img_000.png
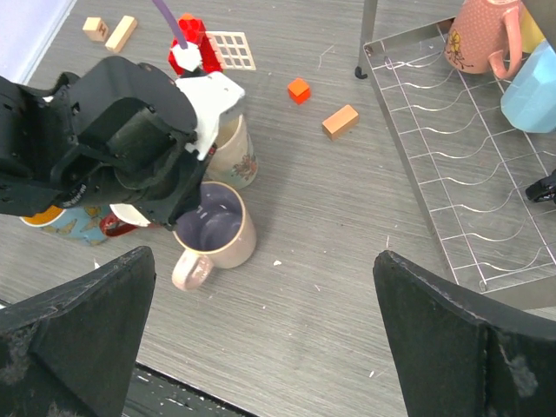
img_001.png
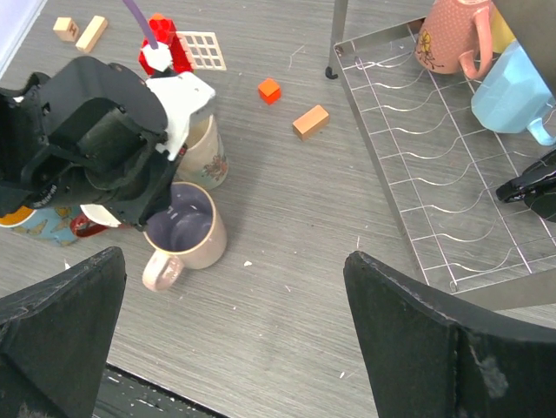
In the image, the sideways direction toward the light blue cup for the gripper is right.
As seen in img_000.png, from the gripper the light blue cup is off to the right.
